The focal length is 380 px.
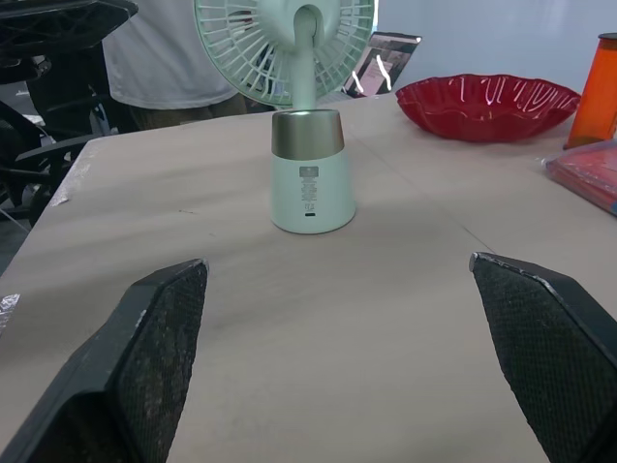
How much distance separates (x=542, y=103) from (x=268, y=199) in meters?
0.446

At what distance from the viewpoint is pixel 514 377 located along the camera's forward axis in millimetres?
80

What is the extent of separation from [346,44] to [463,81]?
394mm

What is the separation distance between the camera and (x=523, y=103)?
577mm

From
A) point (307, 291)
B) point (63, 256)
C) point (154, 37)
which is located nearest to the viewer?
point (307, 291)

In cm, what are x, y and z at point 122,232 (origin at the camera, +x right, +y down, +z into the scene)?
(-17.9, 0.1, 36.3)

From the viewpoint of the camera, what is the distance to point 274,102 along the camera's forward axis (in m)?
0.314

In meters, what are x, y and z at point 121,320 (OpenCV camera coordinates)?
(-0.033, 0.015, 0.066)

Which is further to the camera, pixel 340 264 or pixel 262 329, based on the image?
pixel 340 264

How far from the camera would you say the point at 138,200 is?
1.380 feet

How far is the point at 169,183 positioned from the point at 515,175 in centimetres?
39.6

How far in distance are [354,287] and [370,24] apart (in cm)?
21.6

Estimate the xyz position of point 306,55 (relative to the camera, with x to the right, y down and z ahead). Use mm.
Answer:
(-2, -135, 290)

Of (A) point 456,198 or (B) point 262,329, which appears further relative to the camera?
(A) point 456,198

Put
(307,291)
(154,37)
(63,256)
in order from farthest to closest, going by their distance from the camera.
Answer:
(154,37)
(63,256)
(307,291)

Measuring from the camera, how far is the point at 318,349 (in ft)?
0.748

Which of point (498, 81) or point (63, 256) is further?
point (498, 81)

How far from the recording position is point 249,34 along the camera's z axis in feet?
0.930

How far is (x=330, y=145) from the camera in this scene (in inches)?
12.48

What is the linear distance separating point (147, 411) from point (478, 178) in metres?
0.414

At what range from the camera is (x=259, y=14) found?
10.75 inches

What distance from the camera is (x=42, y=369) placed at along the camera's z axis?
9.03 inches

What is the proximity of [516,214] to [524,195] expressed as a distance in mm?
45
